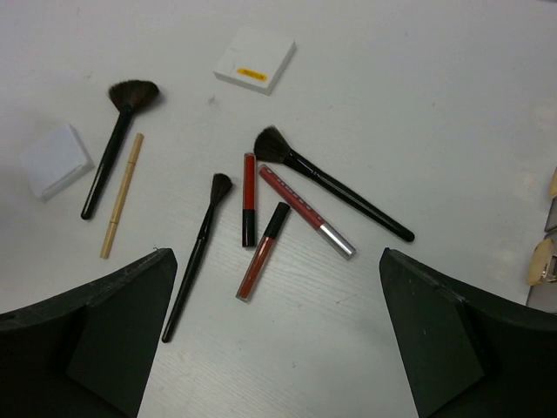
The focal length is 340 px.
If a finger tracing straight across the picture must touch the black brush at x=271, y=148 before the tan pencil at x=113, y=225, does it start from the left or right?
right
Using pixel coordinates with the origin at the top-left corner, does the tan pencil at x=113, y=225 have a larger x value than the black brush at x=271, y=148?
no
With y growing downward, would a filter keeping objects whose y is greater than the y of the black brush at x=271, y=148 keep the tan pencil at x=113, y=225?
yes
